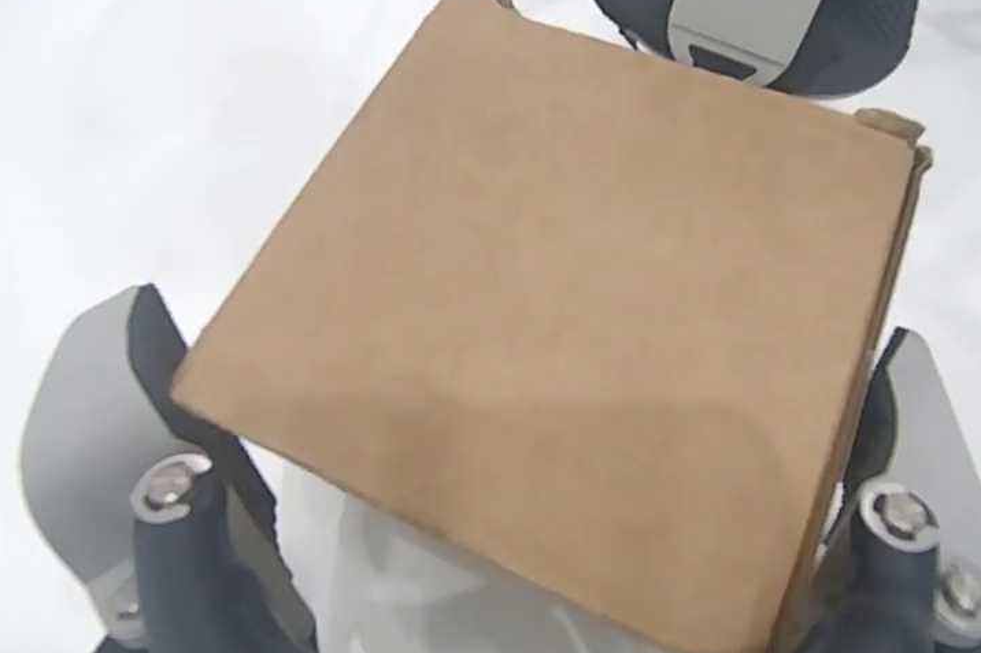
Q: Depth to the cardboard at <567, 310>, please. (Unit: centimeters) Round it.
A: 9 centimeters
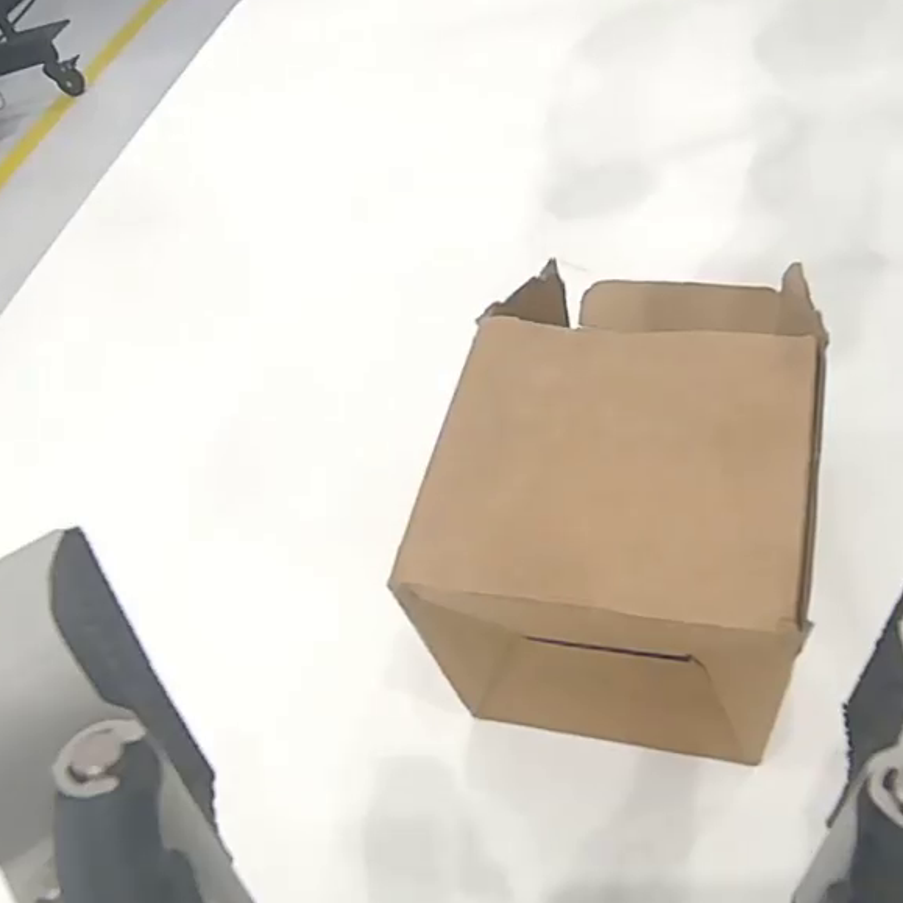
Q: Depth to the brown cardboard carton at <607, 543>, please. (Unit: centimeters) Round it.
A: 16 centimeters
